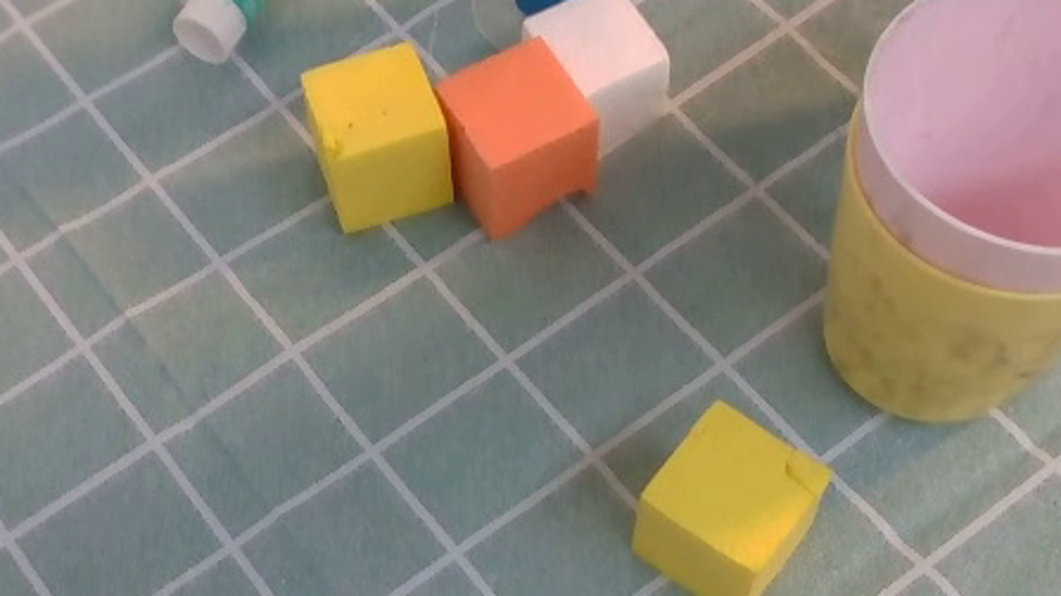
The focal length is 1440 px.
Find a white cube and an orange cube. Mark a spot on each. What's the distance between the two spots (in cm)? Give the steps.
White cube: at (611, 51), depth: about 43.0 cm
Orange cube: at (521, 122), depth: about 41.1 cm
Offset across the image: about 3.8 cm
Depth offset = 43.0 - 41.1 = 1.9 cm
Distance = sqrt(offset across the image^2 + depth offset^2) = sqrt(3.8^2 + 1.9^2) = 4.2 cm
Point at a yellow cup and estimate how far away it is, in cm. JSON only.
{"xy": [938, 347], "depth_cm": 34.9}
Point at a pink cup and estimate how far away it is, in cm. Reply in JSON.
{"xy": [1038, 134], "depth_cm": 36.6}
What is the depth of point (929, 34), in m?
0.342
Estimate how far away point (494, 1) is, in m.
0.479
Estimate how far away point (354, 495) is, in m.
0.404
